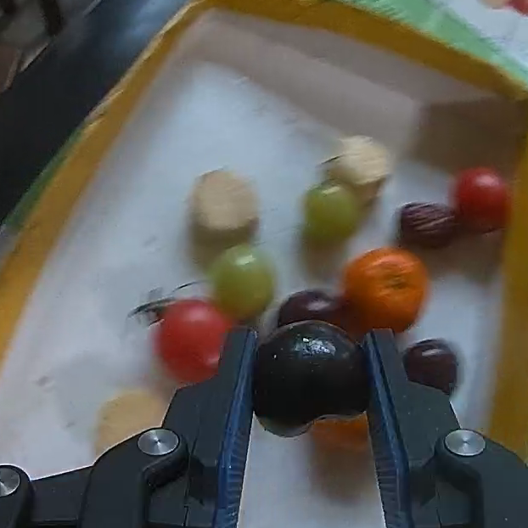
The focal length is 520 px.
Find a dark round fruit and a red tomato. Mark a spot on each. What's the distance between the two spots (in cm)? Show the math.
Dark round fruit: pixel (311, 373), depth ≈ 11.0 cm
Red tomato: pixel (193, 328), depth ≈ 17.9 cm
Offset across the image ≈ 4.1 cm
Depth offset = 17.9 - 11.0 = 6.9 cm
Total distance = sqrt(offset across the image^2 + depth offset^2) = sqrt(4.1^2 + 6.9^2) = 8.0 cm
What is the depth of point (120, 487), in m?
0.07
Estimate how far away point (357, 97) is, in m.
0.27
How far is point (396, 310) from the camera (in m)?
0.20
